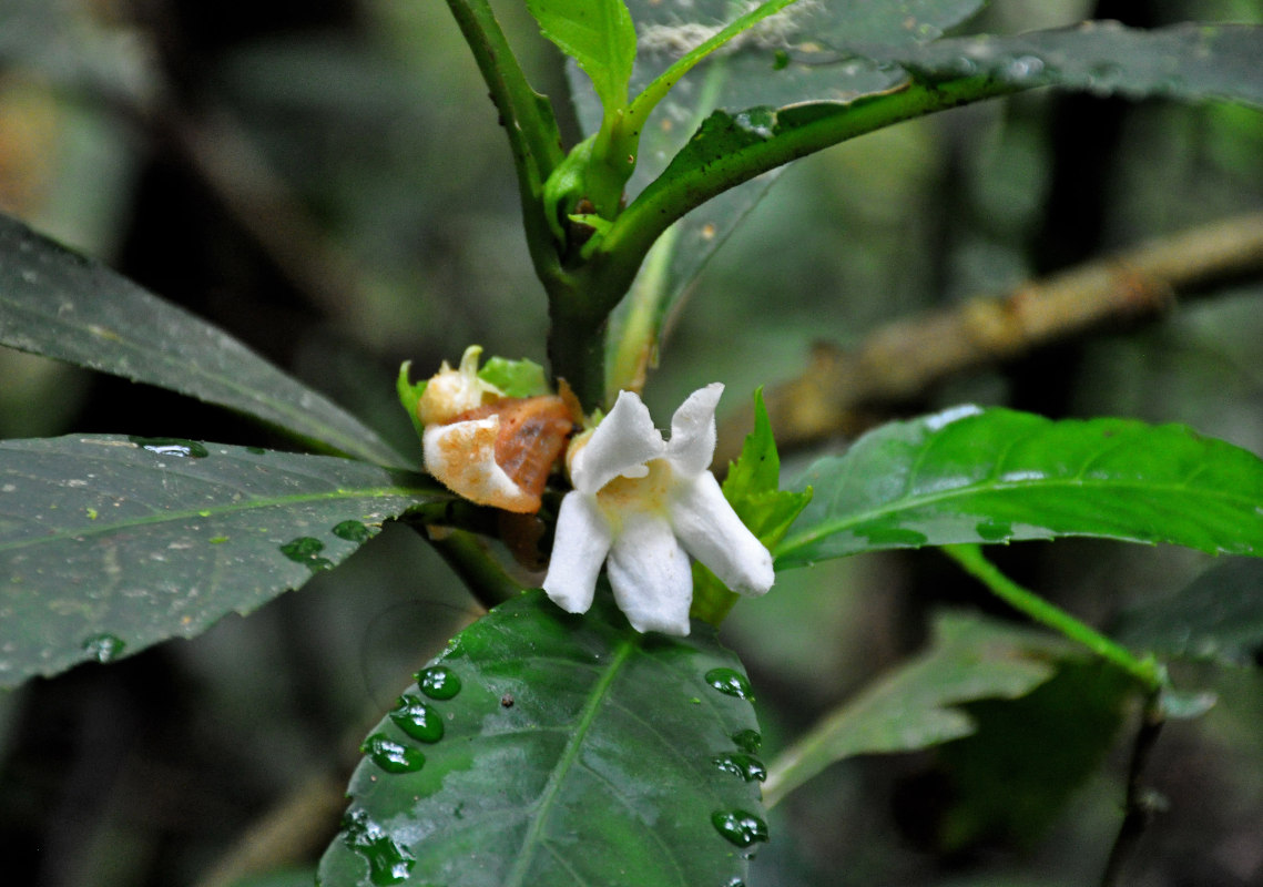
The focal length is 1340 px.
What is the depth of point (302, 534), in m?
0.120
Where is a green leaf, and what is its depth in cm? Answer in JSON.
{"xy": [925, 696], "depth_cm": 19.8}
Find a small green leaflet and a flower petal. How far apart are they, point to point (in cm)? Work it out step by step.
Small green leaflet: at (751, 507), depth ≈ 14.0 cm
Flower petal: at (578, 553), depth ≈ 12.7 cm
Offset across the image ≈ 1.8 cm
Depth offset = 14.0 - 12.7 = 1.3 cm
Distance = √(offset across the image² + depth offset²) = √(1.8² + 1.3²) = 2.2 cm
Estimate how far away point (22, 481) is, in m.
0.117
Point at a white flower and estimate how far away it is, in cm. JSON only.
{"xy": [652, 517], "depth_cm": 13.3}
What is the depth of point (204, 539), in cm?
11.7
